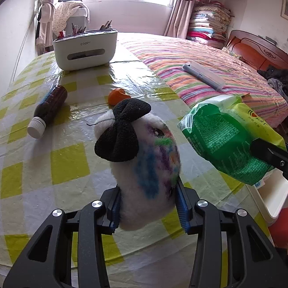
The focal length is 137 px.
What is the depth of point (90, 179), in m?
0.16
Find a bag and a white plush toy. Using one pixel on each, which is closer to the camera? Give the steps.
Bag: at (225, 142), depth ≈ 10.9 cm
White plush toy: at (146, 165), depth ≈ 8.7 cm
Compare the depths: 8.7 < 10.9
Closer to the camera: white plush toy
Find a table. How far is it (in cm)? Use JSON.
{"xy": [67, 159], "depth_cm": 16.7}
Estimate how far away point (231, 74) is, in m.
0.56
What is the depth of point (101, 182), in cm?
15.7
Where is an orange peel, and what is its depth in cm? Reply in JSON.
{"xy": [116, 99], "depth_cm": 23.1}
